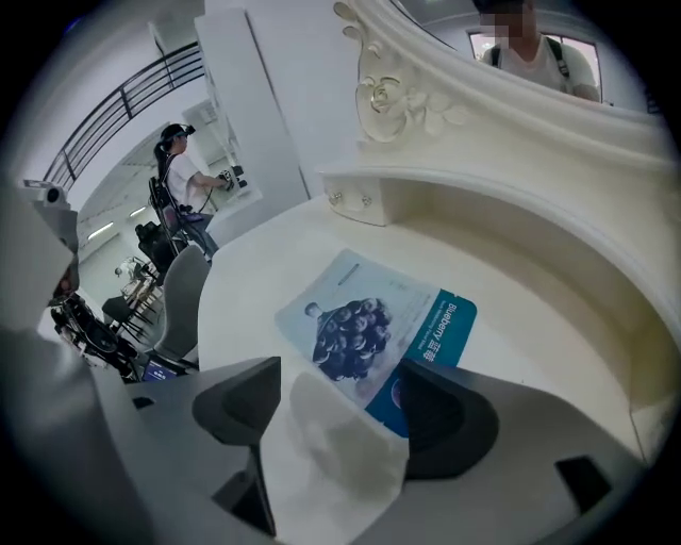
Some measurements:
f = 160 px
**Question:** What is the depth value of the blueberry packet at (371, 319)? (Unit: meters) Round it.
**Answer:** Somewhere near 0.13 meters.

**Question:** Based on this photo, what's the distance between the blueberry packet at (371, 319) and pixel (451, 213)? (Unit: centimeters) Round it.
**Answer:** Somewhere around 22 centimeters.

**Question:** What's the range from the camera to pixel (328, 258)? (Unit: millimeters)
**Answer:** Around 210 millimeters.

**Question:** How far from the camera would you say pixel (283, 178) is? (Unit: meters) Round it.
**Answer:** It's roughly 0.77 meters from the lens.

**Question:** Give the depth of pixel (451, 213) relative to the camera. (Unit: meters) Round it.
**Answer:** I'd estimate 0.21 meters.

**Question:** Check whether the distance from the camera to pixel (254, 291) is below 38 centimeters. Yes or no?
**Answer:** Yes

